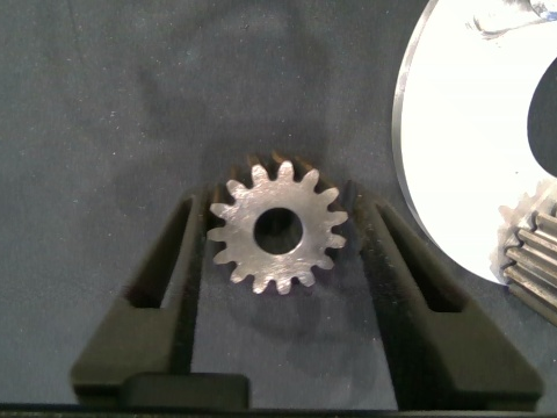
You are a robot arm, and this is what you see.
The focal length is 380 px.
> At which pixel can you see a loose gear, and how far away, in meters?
(x=279, y=228), 0.133 m
